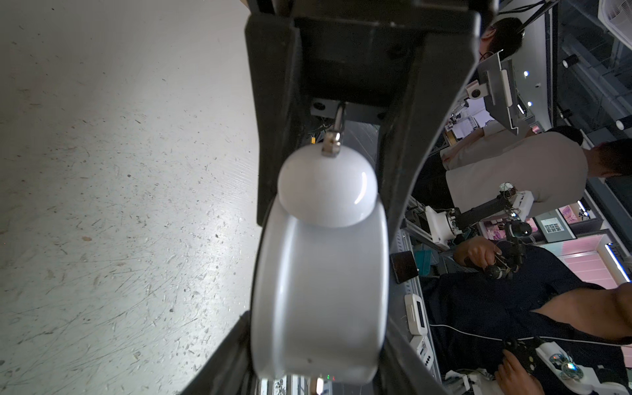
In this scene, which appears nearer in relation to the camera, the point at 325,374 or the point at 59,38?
the point at 325,374

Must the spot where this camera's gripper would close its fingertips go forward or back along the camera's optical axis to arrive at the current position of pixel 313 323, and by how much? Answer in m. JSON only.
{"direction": "back", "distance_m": 0.027}

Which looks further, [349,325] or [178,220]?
[178,220]

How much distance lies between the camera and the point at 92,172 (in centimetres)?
21.4

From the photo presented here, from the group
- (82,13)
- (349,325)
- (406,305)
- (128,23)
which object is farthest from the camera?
(406,305)

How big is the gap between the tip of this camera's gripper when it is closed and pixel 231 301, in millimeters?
214

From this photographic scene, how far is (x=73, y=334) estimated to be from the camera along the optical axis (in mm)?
174

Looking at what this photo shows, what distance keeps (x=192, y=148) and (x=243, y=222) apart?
116 mm

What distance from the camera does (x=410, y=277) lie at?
24.82 inches

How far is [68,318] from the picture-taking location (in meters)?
0.17

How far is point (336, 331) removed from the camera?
0.221 feet

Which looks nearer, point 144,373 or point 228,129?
point 144,373

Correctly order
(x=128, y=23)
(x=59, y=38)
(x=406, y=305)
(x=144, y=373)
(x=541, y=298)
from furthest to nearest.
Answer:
(x=541, y=298) → (x=406, y=305) → (x=128, y=23) → (x=59, y=38) → (x=144, y=373)

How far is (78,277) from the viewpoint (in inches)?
7.30

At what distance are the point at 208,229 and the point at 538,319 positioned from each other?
3.064 ft

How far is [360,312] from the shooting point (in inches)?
2.68

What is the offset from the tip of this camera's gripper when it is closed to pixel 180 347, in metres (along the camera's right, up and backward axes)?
(-0.134, -0.090, -0.124)

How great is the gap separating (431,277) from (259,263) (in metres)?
1.07

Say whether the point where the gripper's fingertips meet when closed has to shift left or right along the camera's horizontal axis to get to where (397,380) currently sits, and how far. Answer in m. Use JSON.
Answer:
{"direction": "right", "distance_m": 0.021}

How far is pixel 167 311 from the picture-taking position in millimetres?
221

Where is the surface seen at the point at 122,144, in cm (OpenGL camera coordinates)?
(-20.9, 5.4, -24.0)

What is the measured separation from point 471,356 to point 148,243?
95.9cm

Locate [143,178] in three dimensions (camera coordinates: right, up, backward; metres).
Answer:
(-0.190, 0.019, -0.243)

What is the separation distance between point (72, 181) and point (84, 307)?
10.6 cm

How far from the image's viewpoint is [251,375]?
0.07 m

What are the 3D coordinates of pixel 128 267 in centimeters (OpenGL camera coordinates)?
(-17.8, -6.3, -21.0)

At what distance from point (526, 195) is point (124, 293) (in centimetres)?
98.9
